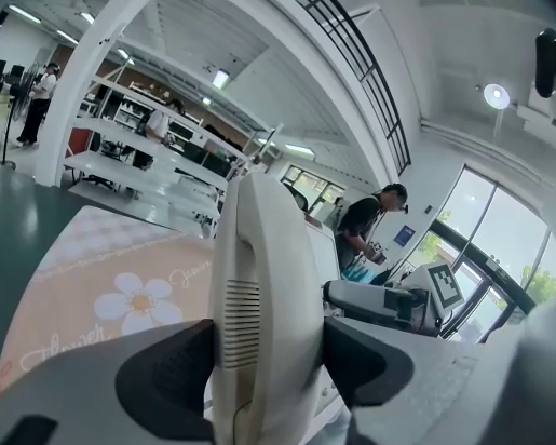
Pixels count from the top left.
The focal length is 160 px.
Operator: please estimate depth for point (140,322)
Report lengths in centimeters.
Robot: about 21cm
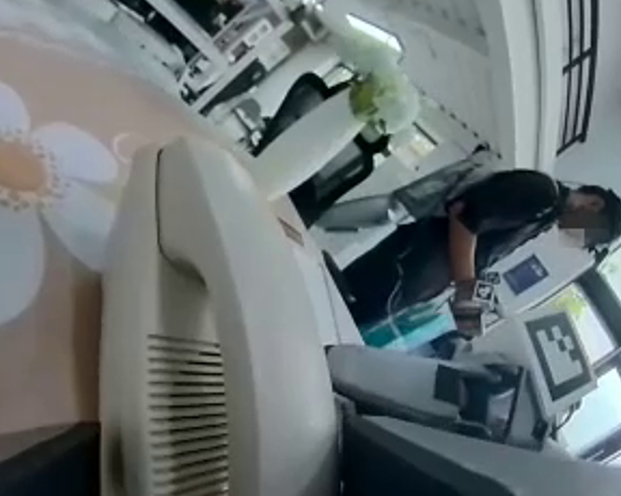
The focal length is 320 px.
Operator: please estimate depth for point (95,356)
Report lengths in centimeters.
Robot: about 11cm
